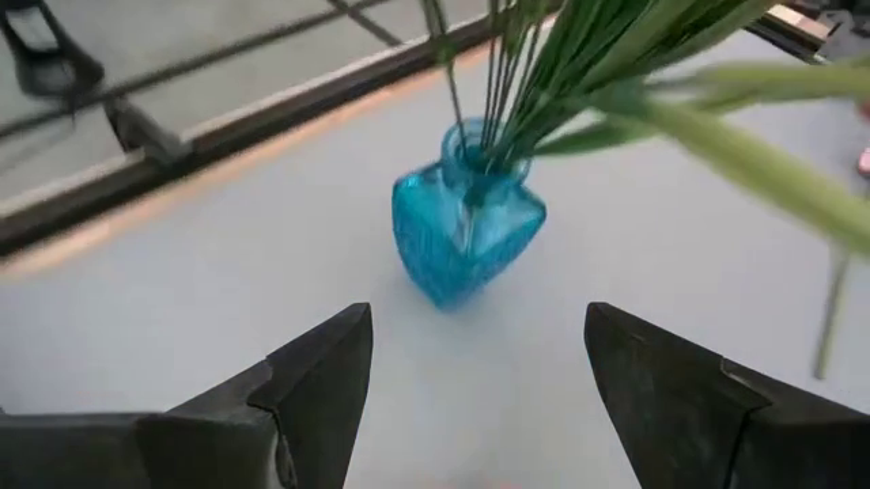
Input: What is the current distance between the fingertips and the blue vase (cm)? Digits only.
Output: 12.8
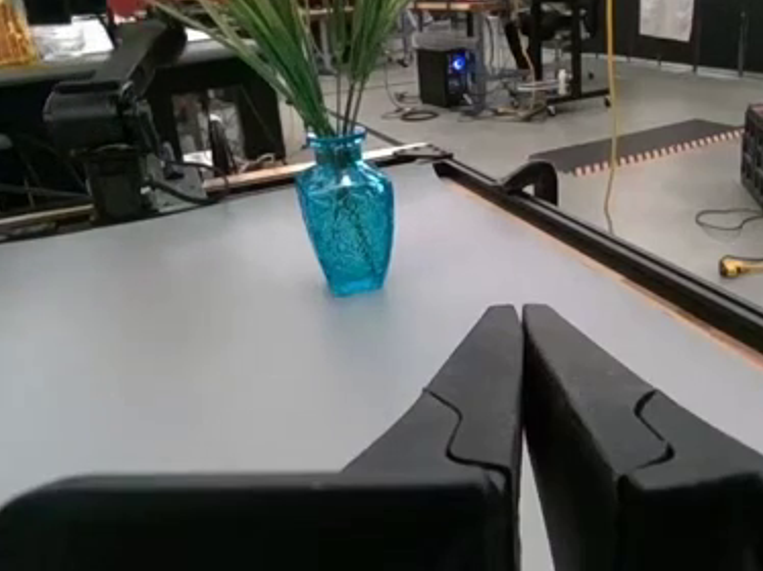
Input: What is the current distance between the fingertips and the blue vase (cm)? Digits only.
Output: 42.4
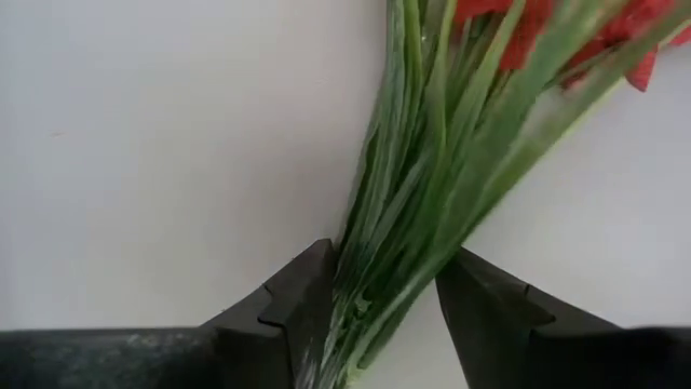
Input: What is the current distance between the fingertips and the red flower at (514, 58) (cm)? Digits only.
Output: 6.9
